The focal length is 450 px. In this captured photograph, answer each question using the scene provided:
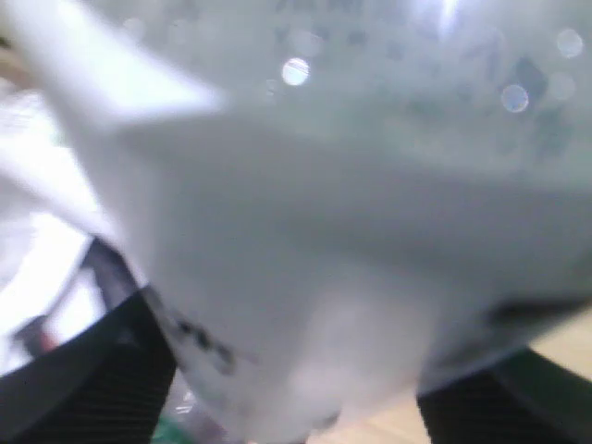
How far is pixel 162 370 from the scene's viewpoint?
10.4 centimetres

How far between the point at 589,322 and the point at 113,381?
34.3 centimetres

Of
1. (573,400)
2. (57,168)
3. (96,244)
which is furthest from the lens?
(96,244)

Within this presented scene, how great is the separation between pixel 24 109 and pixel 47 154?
0.032 metres

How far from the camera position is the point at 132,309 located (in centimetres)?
9.5

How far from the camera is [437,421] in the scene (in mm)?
99

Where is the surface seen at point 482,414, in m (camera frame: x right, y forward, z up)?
(0.032, 0.077, -0.035)

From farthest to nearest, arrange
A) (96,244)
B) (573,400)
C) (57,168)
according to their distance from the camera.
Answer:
(96,244)
(57,168)
(573,400)

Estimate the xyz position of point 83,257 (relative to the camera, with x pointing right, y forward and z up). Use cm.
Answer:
(-11.9, 25.9, -3.0)

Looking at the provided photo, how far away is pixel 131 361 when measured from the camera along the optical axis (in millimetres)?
85

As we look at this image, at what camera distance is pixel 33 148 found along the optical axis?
228mm

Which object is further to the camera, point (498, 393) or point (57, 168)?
point (57, 168)

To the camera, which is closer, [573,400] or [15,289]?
[573,400]

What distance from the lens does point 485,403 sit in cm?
7.6

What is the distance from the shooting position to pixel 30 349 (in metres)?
0.235

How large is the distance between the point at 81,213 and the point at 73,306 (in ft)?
0.191

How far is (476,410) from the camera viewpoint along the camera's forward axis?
0.080m

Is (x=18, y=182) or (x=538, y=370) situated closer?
(x=538, y=370)

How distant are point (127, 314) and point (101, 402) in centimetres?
2.3

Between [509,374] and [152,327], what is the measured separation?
68 mm

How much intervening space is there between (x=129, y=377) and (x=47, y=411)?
0.026 m

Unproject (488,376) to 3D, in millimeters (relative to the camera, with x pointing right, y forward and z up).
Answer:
(32, 76, -28)

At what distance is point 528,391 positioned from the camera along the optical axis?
2.68 inches
